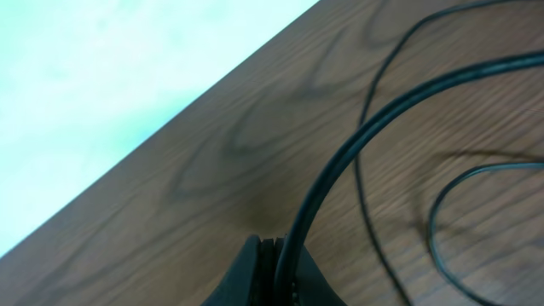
nearer item, the point at (130,274) vs the point at (30,274)	the point at (130,274)
the point at (30,274) distance from the point at (449,42)	57 cm
the point at (449,42) camera depth	29 cm
distance from camera to the point at (436,232)	23 cm
d(the point at (282,199), the point at (436,232))	14 cm
the point at (136,262) distance from viewpoint	31 cm
depth at the point at (149,69)	31 cm
